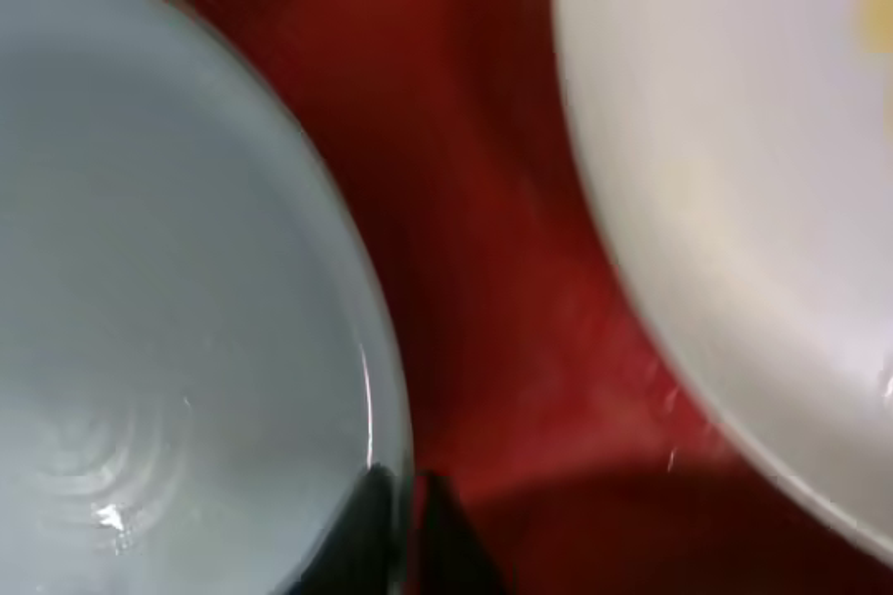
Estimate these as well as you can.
how far do the fingers have to go forward to get to the whitish smeared plate at <773, 215> Answer: 0.9 centimeters.
L/R offset to the whitish smeared plate at <773, 215> from the tips? Answer: Right 5.8 centimeters.
Figure out if the end effector must move up or down in its own image frame to point at the whitish smeared plate at <773, 215>. Answer: Up.
